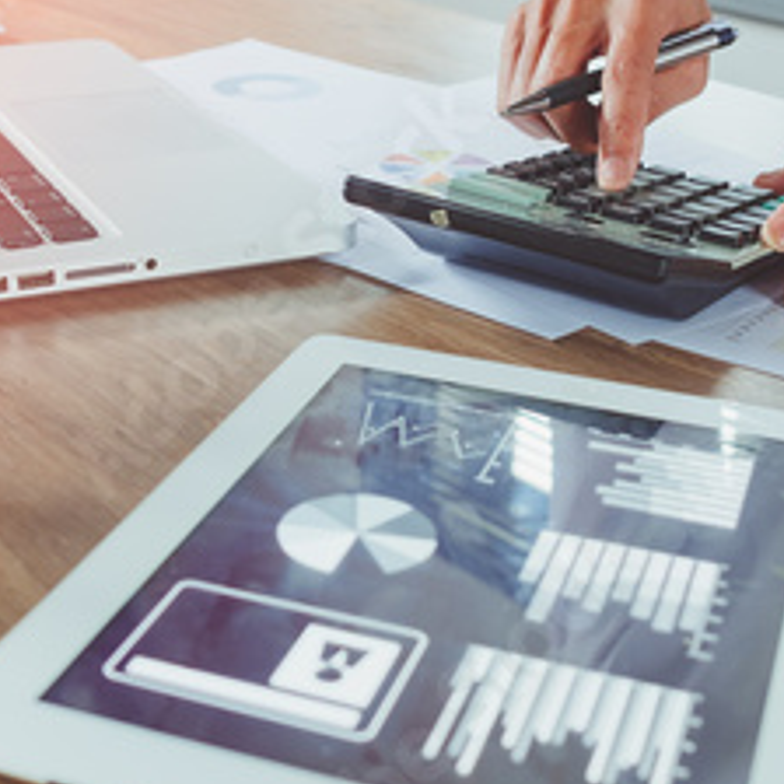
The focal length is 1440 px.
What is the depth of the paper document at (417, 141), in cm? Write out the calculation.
Edges: (151, 65), (668, 325)
Real size ≈ 36.9 cm
Apparent size = sqrt((668 - 151)^2 + (325 - 65)^2) = 579 px
Depth = focal length * real size / apparent size = 1440 * 36.9 / 579 = 91.8 cm
